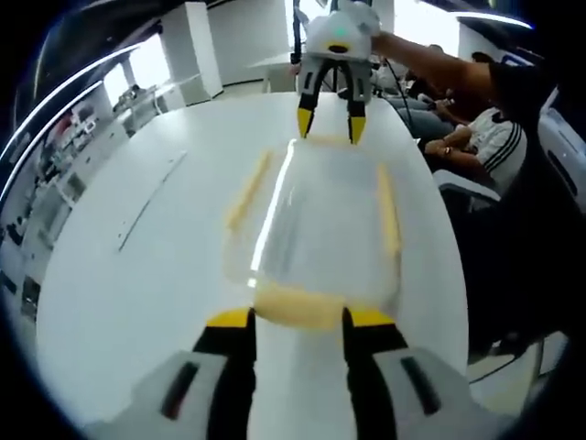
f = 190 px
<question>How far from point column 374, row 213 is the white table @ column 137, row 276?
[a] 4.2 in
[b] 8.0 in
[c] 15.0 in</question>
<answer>c</answer>
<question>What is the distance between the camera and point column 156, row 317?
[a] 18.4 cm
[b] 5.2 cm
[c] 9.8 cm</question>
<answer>a</answer>
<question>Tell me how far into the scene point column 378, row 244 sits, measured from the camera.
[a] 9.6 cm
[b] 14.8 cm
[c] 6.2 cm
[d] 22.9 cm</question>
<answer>d</answer>
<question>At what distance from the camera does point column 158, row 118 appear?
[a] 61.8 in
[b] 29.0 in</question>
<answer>b</answer>
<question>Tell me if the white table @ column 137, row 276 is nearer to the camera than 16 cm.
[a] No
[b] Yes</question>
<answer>a</answer>
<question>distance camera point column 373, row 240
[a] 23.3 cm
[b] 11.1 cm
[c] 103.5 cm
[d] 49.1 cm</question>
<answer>a</answer>
